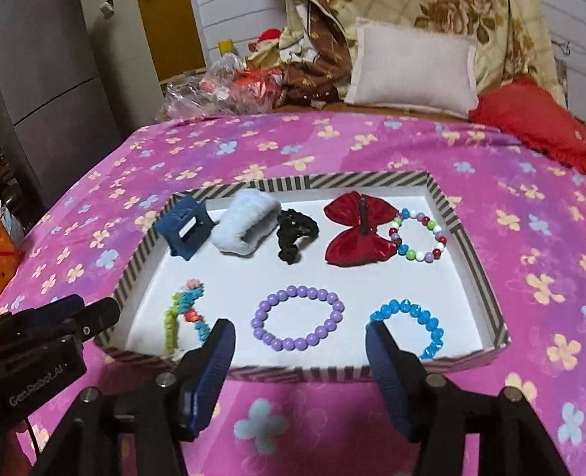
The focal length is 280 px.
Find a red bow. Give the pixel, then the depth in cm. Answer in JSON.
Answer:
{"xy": [358, 232], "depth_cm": 25.9}

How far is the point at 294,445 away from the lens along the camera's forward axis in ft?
0.475

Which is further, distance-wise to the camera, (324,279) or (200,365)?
(324,279)

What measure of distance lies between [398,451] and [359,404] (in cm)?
4.5

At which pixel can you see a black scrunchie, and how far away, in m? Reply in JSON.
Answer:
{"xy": [295, 230], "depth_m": 0.286}

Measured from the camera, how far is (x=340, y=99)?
78.2 centimetres

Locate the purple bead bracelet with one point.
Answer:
(297, 318)

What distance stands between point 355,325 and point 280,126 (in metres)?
0.492

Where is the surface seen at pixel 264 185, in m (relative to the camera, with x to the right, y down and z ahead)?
(-0.035, -0.064, 0.328)

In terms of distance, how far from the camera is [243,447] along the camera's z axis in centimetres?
14.6

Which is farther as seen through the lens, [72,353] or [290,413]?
[290,413]

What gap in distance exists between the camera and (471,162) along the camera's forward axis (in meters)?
0.374

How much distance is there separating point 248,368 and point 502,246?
10.96 inches

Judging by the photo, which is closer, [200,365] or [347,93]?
[200,365]

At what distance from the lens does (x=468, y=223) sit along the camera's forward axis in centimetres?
27.2

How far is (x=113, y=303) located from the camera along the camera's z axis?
15.0 centimetres

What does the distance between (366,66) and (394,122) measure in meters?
0.364

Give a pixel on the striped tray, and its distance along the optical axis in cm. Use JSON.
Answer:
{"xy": [458, 234], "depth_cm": 22.4}

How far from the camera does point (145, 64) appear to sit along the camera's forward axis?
1159mm

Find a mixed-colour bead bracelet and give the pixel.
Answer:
[419,237]

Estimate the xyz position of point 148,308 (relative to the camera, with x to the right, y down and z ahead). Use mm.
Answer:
(-147, 70, 248)

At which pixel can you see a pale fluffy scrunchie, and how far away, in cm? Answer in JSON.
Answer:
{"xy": [247, 228], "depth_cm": 26.7}

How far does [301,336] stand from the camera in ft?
0.679
